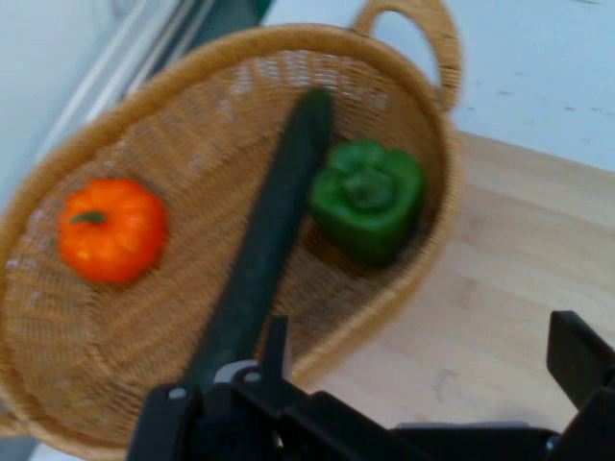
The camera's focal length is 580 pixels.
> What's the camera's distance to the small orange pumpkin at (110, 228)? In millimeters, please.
Maybe 427 millimeters.
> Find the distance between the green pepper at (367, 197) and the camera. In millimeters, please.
Around 370 millimeters.
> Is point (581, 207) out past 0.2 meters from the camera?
Yes
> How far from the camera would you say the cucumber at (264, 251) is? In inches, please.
It's 15.7 inches away.
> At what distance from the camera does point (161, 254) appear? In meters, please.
The camera is 0.468 meters from point (161, 254).
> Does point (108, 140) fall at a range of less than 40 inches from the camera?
Yes
